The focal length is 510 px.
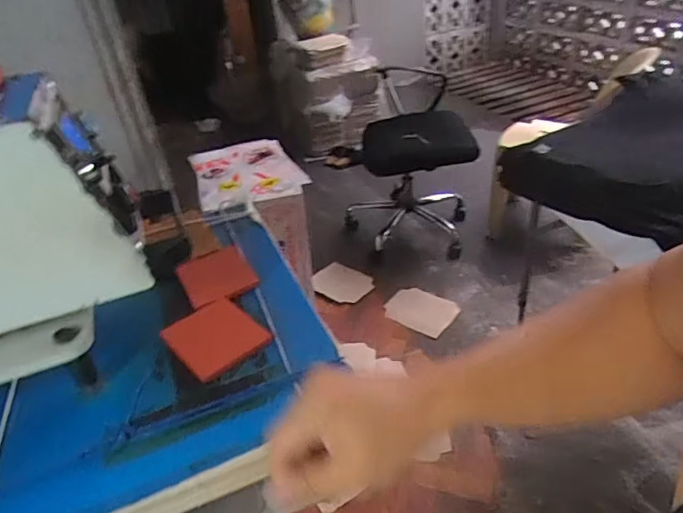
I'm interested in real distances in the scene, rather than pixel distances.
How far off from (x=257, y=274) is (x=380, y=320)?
1565mm

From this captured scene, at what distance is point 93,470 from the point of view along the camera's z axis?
404 mm

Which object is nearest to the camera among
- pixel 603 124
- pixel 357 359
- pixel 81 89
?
pixel 603 124

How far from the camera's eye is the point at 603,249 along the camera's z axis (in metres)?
1.156

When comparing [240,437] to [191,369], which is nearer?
[240,437]

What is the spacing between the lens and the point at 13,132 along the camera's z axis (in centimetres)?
34.2

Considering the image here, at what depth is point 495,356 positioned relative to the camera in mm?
376

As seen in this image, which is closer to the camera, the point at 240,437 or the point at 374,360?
the point at 240,437

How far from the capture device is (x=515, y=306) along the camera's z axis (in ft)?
6.945

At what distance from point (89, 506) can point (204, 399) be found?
0.379ft

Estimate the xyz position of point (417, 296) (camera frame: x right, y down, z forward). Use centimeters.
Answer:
(33.6, 17.6, 225.6)

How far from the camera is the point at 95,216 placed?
39.8cm

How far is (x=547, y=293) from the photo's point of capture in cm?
213.3

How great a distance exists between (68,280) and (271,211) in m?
1.266

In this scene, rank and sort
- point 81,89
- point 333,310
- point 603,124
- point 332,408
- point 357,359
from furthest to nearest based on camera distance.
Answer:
point 333,310 → point 357,359 → point 81,89 → point 603,124 → point 332,408

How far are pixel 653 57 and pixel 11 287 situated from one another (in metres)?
2.169

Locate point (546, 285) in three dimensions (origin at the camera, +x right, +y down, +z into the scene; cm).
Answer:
(87.6, 12.2, 218.2)

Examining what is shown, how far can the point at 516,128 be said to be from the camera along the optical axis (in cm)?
258.7

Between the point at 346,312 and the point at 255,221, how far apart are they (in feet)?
4.878

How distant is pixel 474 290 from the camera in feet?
7.408

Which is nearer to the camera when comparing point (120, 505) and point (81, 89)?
point (120, 505)

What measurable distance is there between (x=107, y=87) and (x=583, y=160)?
1397mm

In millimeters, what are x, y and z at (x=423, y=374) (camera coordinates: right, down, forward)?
(59, 86, 372)
